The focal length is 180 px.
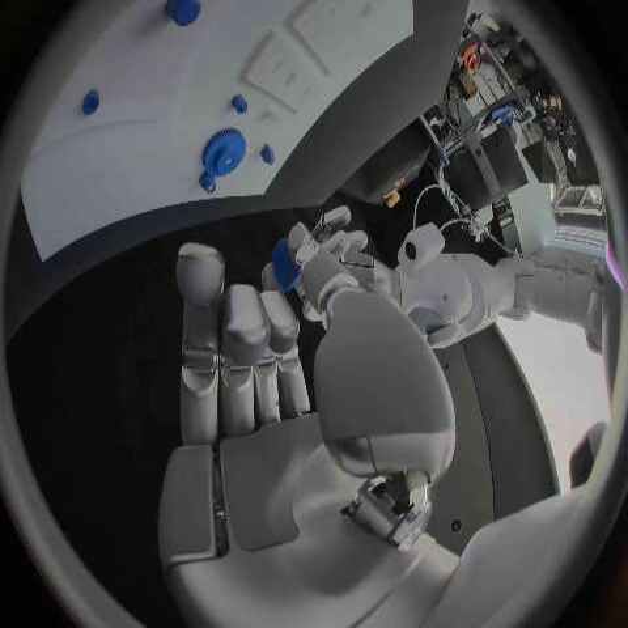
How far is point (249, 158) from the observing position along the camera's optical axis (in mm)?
224

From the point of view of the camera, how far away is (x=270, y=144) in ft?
0.735

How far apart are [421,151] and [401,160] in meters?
0.157

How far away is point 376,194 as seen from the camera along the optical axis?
122.5 cm

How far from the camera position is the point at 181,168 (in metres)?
0.151

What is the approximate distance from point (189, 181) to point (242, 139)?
0.274 ft

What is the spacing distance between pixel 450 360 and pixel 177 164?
2629 mm

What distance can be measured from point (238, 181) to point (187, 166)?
10.6 centimetres

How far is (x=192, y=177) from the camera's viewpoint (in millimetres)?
176

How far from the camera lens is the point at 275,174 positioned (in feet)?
1.005

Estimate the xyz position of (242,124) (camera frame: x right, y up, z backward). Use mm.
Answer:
(-82, 187, -161)

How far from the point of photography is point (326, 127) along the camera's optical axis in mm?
266

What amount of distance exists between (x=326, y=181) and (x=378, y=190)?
3.082 ft

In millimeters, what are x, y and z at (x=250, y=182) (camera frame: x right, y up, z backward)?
(-107, 192, -279)

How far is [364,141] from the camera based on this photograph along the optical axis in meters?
0.394

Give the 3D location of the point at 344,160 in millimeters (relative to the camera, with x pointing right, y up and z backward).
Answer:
(106, 365, -443)

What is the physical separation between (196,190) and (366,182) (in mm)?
1199

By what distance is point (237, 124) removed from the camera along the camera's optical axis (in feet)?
0.512
